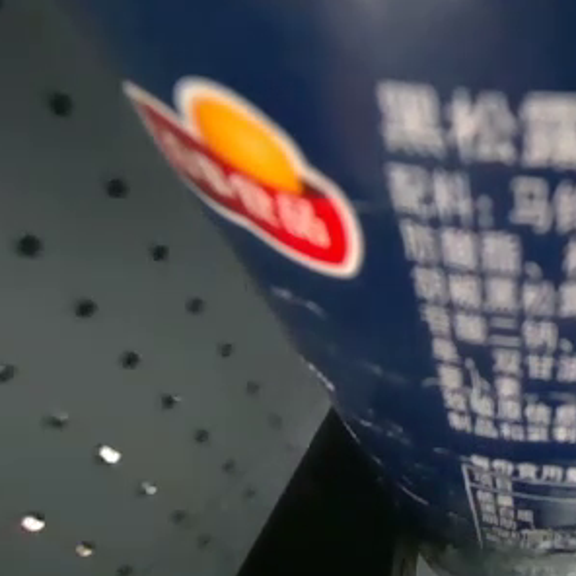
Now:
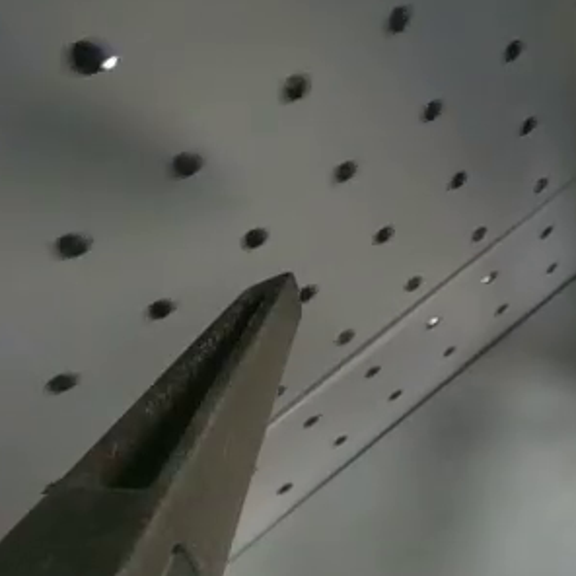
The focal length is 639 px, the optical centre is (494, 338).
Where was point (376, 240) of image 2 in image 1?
[247, 392]
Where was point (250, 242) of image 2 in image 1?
[164, 404]
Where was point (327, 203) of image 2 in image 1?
[216, 371]
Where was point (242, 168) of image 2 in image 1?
[164, 357]
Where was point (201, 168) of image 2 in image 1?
[140, 361]
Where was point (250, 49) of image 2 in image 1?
[172, 290]
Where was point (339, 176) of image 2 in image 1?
[223, 353]
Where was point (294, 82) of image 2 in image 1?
[196, 303]
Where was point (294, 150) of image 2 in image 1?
[196, 342]
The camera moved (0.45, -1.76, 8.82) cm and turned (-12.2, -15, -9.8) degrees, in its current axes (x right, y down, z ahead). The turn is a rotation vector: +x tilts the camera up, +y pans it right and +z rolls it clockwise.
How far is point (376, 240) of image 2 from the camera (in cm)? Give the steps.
Match in image 1: (247, 392)
Lens distortion: small
Without the rotation = (247, 392) rotated by (12.2, 15, 9.8) degrees = (430, 229)
Disparity in x = 430 - 376 = 54 px
Pixels from centre = 430 - 494 = -64 px
Depth = (focal length * move right - pixels from centre * move ahead) / disparity = (639 * 0.45 - (-64) * 8.82) / 54 = (287.55 - (-564.48)) / 54 = 852.03 / 54 = 15.8 cm
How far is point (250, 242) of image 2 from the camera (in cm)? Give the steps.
Match in image 1: (164, 404)
Lens distortion: small
Without the rotation = (164, 404) rotated by (12.2, 15, 9.8) degrees = (358, 229)
Disparity in x = 358 - 250 = 108 px
Pixels from centre = 358 - 494 = -136 px
Depth = (focal length * move right - pixels from centre * move ahead) / disparity = (639 * 0.45 - (-136) * 8.82) / 108 = (287.55 - (-1199.52)) / 108 = 1487.07 / 108 = 13.8 cm
